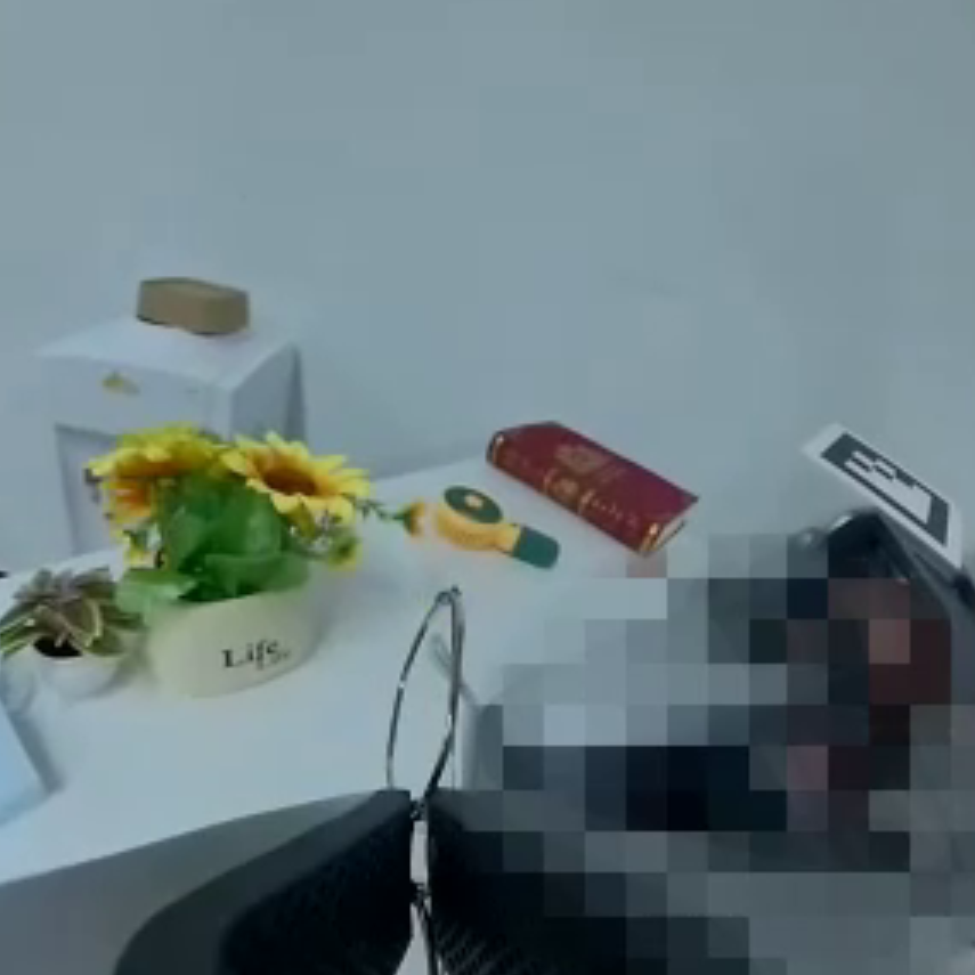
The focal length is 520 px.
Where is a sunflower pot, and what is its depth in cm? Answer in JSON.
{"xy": [206, 648], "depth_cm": 31.2}
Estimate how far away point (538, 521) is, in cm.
65.5
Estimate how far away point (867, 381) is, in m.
0.775
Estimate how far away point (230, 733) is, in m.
0.313
